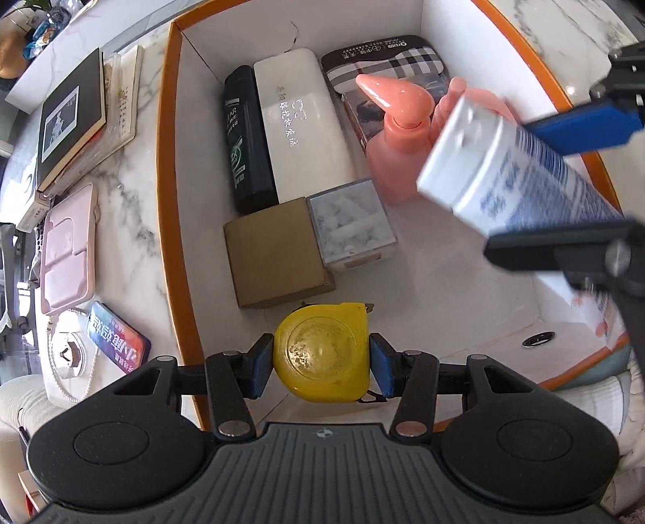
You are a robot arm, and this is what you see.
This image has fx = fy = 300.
(1) When you look at this photo, can you tell me which of the two, the black bottle at (242,145) or the pink case at (69,250), is positioned farther away from the camera that took it?
Solution: pink case
(2) How far into the scene is the orange-rimmed white box at (169,169), counting from the camera? I need it in m.
Solution: 0.141
(3) Looking at this photo, what's the depth of the white case at (302,125)? I need it in m.
Solution: 0.212
(4) Tell me the distance from the camera to the brown carton at (274,258). I need it in m.
Solution: 0.187
(5) camera to the phone at (115,337) distance pls
I need it in m.
Solution: 0.243
(6) Estimate, in the real 3D scene, the distance from the phone at (115,337) to the yellow tape measure at (321,355). I need it in m.
Solution: 0.239
(7) farther from camera: the plaid tin at (387,61) than the yellow tape measure at (321,355)?
Solution: yep
